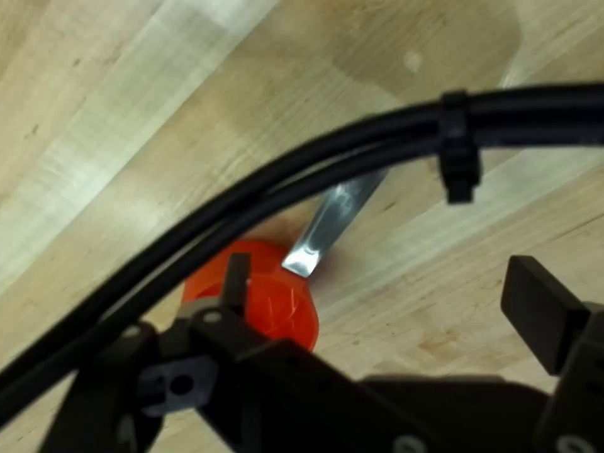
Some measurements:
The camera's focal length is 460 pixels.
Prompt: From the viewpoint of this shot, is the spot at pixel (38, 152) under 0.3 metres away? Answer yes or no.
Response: yes

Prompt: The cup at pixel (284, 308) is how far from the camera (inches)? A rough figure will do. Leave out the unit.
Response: 7

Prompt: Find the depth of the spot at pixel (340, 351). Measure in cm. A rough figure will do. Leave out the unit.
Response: 27

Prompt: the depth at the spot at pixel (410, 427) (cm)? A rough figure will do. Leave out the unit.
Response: 7

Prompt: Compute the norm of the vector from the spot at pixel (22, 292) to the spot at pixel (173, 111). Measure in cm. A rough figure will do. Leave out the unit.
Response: 14

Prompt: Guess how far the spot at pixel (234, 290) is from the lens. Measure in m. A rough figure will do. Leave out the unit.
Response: 0.13

